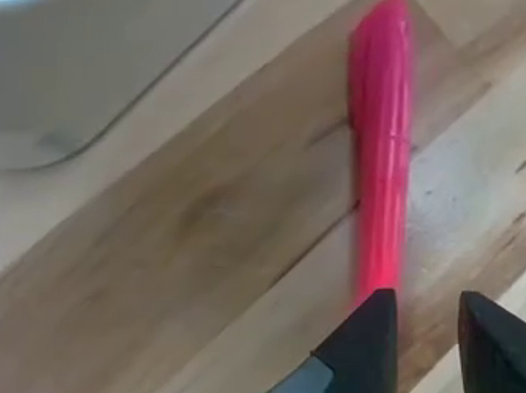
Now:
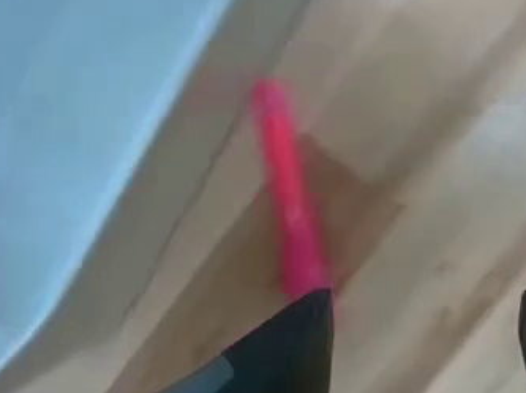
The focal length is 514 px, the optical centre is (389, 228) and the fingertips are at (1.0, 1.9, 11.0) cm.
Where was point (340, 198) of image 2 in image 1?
[424, 55]
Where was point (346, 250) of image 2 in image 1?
[422, 117]
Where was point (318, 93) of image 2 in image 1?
out of view
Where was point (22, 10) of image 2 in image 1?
out of view
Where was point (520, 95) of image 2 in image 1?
out of view
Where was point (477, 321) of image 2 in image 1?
out of view
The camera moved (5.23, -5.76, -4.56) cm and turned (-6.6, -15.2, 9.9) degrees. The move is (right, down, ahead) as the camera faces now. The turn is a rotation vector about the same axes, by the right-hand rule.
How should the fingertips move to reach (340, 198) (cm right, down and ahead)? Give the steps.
Match in image 1: (424, 55)
Lens distortion: small
Without the rotation = (424, 55) rotated by (6.6, 15.2, -9.9) degrees = (532, -41)
Parallax in y = -41 - 198 = -239 px
Pixels from centre = -41 - 228 = -269 px
Depth = (focal length · move down - pixels from centre · move ahead) / parallax = (514 · (-5.76) - (-269) · (-4.56)) / (-239) = (-2960.64 - 1226.64) / (-239) = -4187.28 / (-239) = 17.5 cm
Right of the camera = (x - centre x) · depth / focal length = (340 - 389) · 17.5 / 514 = -1.7 cm
Down from the camera = (y - centre y) · depth / focal length = (198 - 228) · 17.5 / 514 = -1.0 cm
Offset = (right, down, depth) - fingertips = (-1.7, -1.0, 17.5) - (1.0, 1.9, 11.0) = (-2.7, -2.9, 6.5) cm
Would closing now pinch that exact spot? no
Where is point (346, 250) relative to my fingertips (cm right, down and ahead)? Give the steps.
Match in image 1: (422, 117)
Lens distortion: small
Without the rotation = (422, 117) rotated by (6.6, 15.2, -9.9) degrees = (540, 29)
Parallax in y = 29 - 250 = -221 px
Pixels from centre = 29 - 228 = -199 px
Depth = (focal length · move down - pixels from centre · move ahead) / parallax = (514 · (-5.76) - (-199) · (-4.56)) / (-221) = (-2960.64 - 907.44) / (-221) = -3868.08 / (-221) = 17.5 cm
Right of the camera = (x - centre x) · depth / focal length = (346 - 389) · 17.5 / 514 = -1.5 cm
Down from the camera = (y - centre y) · depth / focal length = (250 - 228) · 17.5 / 514 = 0.7 cm
Offset = (right, down, depth) - fingertips = (-1.5, 0.7, 17.5) - (1.0, 1.9, 11.0) = (-2.5, -1.2, 6.5) cm
Would closing now pinch that exact spot? no
